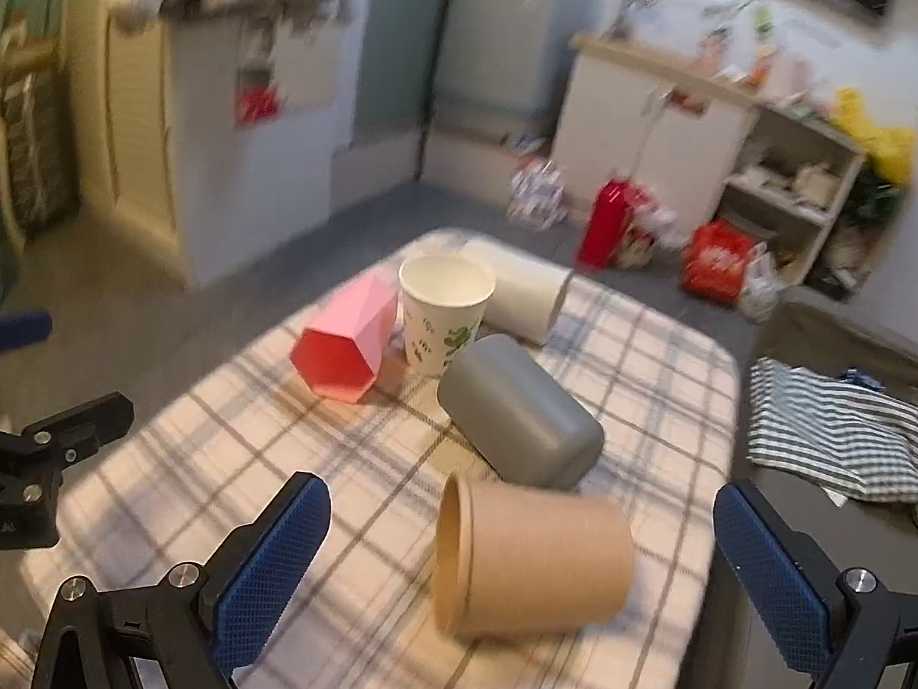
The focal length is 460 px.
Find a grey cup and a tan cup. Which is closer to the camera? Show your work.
Grey cup: at (520, 412), depth: about 27.6 cm
Tan cup: at (531, 562), depth: about 18.6 cm
Comparison: 18.6 < 27.6
Closer: tan cup
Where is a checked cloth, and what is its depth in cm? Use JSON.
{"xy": [853, 434], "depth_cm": 67.7}
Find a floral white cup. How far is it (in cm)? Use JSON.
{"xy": [445, 314], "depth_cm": 31.8}
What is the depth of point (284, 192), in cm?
127.4
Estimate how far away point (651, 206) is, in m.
1.510
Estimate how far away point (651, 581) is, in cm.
26.4
